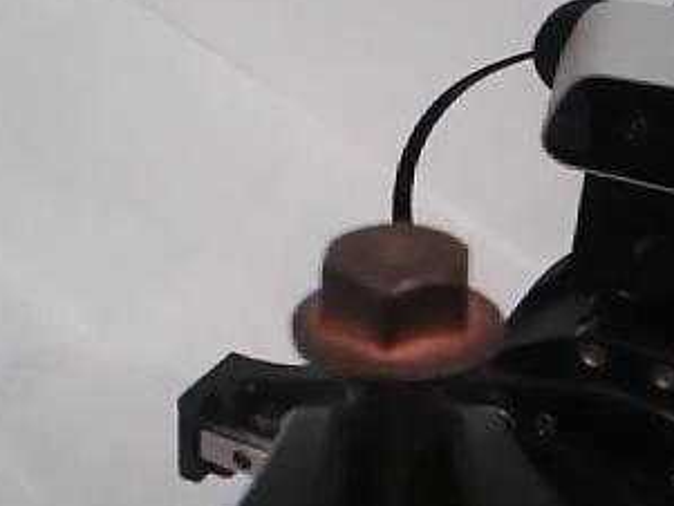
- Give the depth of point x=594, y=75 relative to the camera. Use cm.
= 17.0
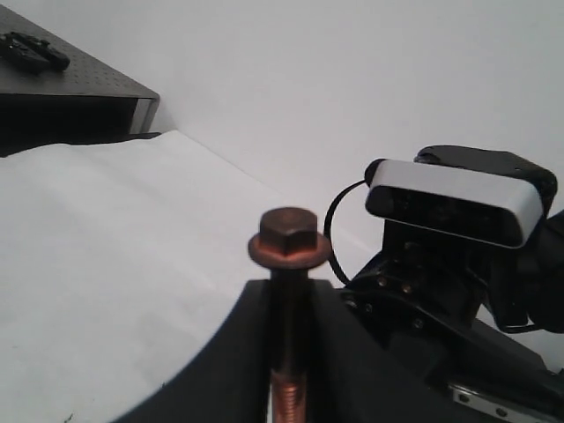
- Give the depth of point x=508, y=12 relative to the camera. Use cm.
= 63.1
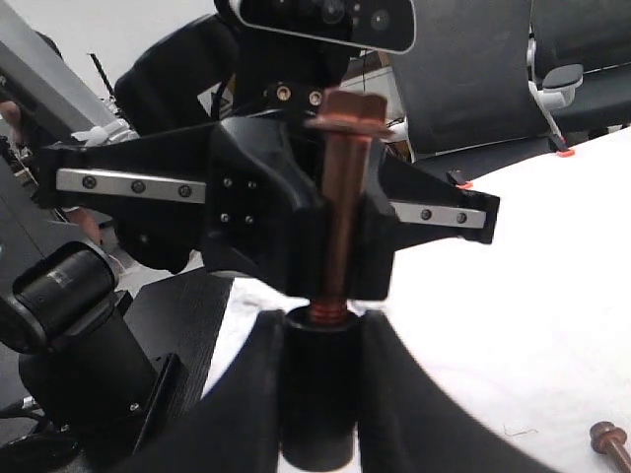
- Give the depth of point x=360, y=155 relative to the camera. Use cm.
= 10.4
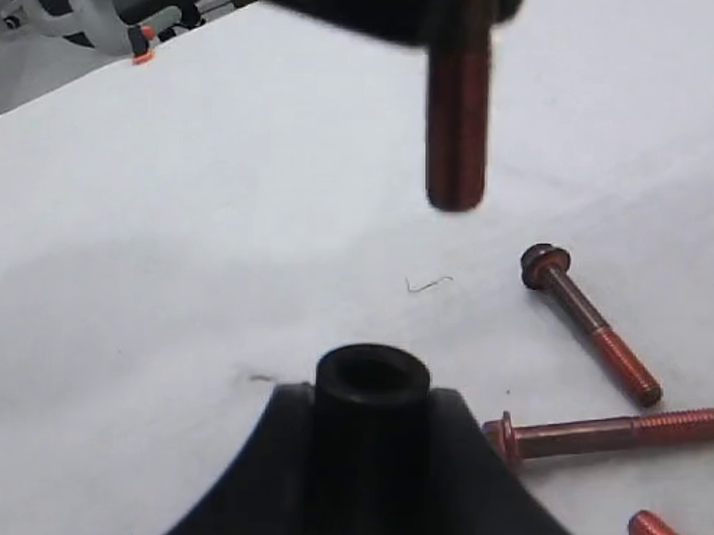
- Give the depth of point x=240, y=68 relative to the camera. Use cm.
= 51.8
